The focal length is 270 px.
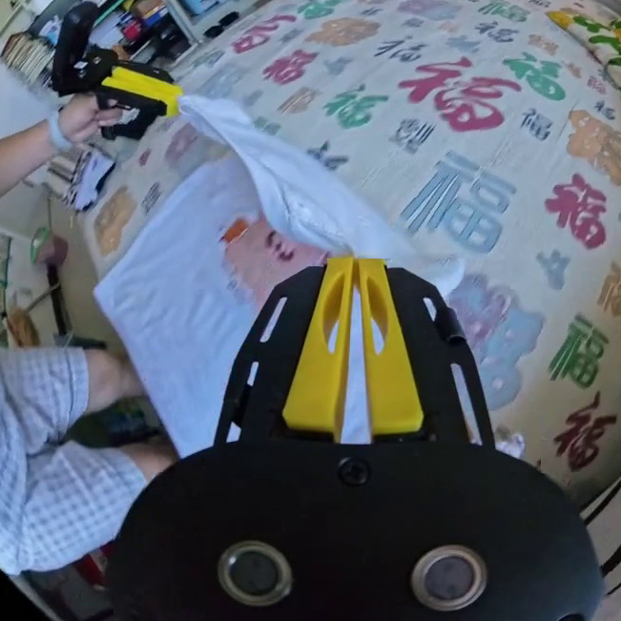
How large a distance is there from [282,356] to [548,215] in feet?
1.36

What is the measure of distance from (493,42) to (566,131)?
290 mm

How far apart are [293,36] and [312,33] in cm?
5.4

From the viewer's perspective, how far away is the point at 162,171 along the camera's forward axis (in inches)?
19.99

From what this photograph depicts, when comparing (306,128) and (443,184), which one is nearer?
(443,184)

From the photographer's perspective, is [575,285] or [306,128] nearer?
[575,285]

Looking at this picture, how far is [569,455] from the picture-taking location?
239 mm

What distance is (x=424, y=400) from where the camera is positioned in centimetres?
6.3

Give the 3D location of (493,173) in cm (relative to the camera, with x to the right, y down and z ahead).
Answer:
(26.2, -19.4, 29.1)

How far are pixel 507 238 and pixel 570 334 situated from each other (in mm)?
165

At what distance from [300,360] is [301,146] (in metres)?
0.42

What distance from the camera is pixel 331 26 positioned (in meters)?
0.43

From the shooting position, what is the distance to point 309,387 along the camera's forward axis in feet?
0.24

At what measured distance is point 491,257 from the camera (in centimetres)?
29.0

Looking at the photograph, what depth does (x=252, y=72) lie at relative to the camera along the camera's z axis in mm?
473

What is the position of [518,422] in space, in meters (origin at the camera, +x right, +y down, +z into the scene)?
(0.260, 0.160, 0.269)

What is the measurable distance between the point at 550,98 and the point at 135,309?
35.52 inches

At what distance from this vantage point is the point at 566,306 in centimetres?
25.4

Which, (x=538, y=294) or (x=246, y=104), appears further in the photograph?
(x=246, y=104)

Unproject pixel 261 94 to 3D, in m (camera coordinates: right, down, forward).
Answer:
(-0.124, -0.441, 0.447)

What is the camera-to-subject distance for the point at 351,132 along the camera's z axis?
0.36m
